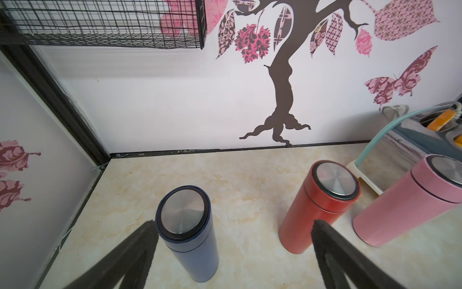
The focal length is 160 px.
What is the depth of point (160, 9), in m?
0.323
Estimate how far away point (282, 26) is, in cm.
36.1
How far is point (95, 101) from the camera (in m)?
0.430
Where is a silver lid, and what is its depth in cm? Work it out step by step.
Location: (182, 213)
Opposite edges: (169, 197), (195, 225)
Apparent size = √((195 - 169)² + (225 - 197)²) = 38 px
True size ≈ 4.5 cm
Depth = focal length · true size / apparent size = 160 · 4.5 / 38 = 18.9 cm
